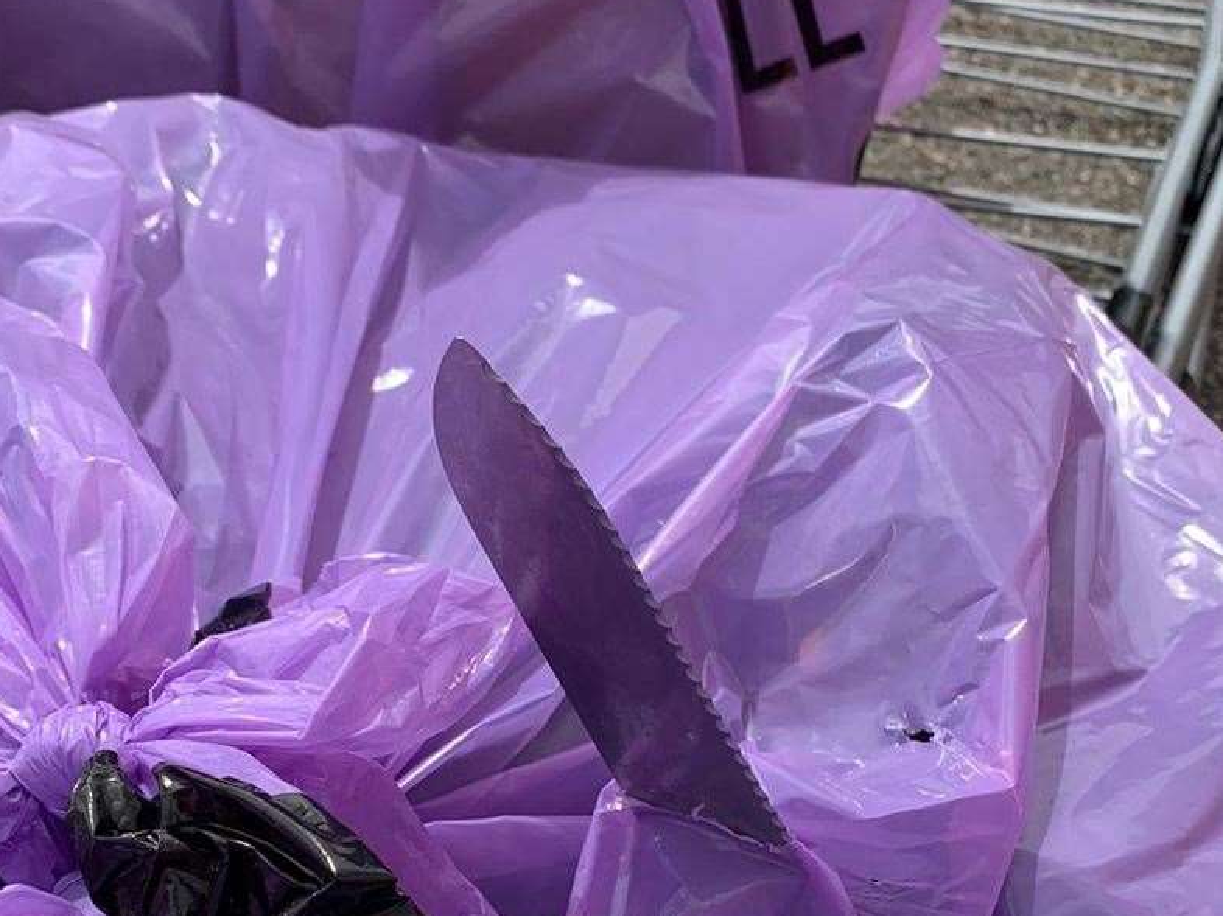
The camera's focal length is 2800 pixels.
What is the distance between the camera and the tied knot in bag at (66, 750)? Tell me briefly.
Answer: 30.4 inches from the camera.
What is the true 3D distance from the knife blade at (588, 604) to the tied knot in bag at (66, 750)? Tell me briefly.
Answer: Just about 5.9 inches.
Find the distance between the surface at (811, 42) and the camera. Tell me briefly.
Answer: About 41.7 inches from the camera.
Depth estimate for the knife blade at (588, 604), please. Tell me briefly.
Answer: The knife blade at (588, 604) sits about 31.0 inches away.
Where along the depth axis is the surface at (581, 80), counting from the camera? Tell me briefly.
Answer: The surface at (581, 80) sits about 41.6 inches away.
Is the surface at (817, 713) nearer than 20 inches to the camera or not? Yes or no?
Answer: no
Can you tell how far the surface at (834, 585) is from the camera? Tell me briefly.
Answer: I'd say 34.8 inches.
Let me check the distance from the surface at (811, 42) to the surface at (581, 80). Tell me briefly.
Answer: Straight line: 3.5 inches.
